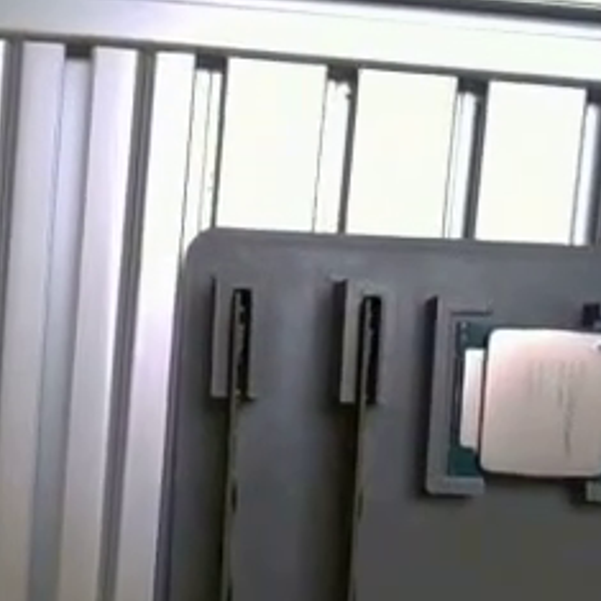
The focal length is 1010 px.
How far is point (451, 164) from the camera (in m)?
0.31
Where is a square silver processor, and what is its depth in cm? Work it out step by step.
Location: (543, 384)
Opposite edges: (542, 477), (549, 331)
Size in the image = sqrt((549 - 542)^2 + (477 - 331)^2) = 146 px
True size: about 4.2 cm
Distance = focal length * true size / size in the image = 1010 * 4.2 / 146 = 29.1 cm
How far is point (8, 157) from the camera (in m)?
0.31
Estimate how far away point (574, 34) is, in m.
0.30
